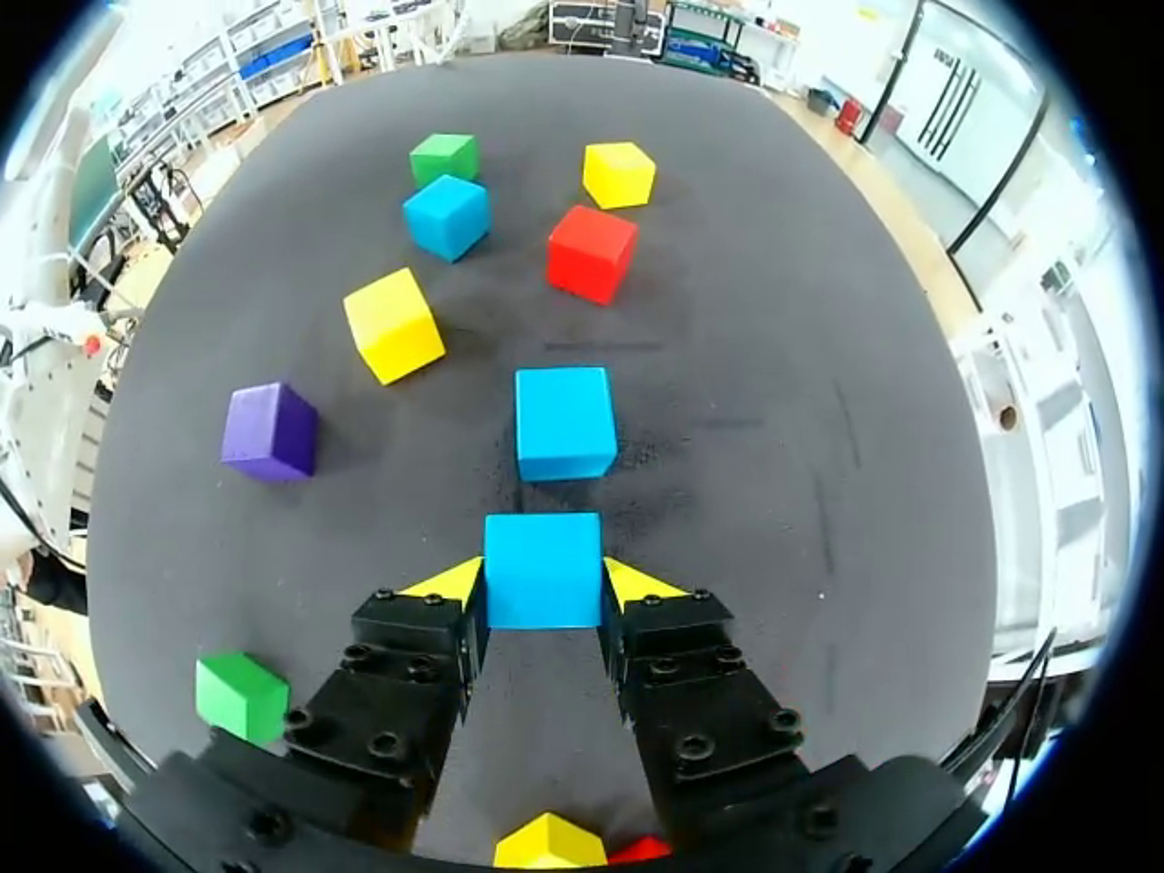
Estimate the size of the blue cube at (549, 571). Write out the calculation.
True span ≈ 3.0 cm
Endpoints: (484, 571), (601, 571)
Span in the image = 601 − 484 = 117 px
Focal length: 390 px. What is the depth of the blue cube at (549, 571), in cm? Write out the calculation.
Distance from the camera = focal length × true span ÷ span in the image = 390 × 3.0 ÷ 117 = 10.0 cm
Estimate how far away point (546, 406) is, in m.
0.12
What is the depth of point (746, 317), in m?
0.17
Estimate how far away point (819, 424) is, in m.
0.15
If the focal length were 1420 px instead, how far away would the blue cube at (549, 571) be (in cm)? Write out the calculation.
Distance from the camera = focal length × true span ÷ span in the image = 1420 × 3.0 ÷ 117 = 36.4 cm
